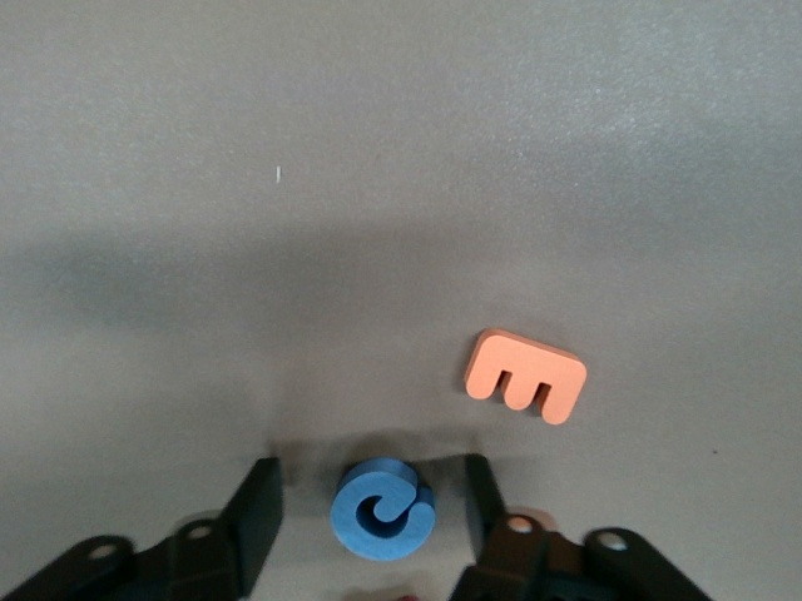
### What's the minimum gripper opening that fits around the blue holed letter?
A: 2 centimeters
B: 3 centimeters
B

